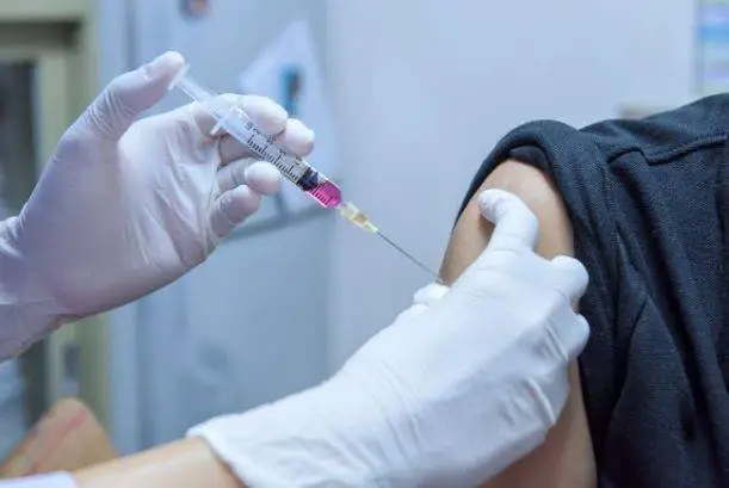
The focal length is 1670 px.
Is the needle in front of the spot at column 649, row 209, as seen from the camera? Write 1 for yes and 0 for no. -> 0
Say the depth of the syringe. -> 689 mm.
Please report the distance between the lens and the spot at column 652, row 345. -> 608 mm.
